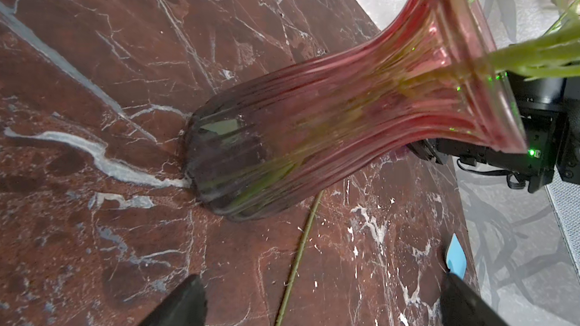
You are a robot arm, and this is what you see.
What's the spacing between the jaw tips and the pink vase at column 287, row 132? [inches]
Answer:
3.7
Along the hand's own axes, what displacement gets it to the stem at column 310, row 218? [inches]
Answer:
0.4 to the left / 5.5 down / 7.1 forward
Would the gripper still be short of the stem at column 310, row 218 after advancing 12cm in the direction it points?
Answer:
Yes
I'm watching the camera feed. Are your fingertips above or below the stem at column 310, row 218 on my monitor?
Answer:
Below
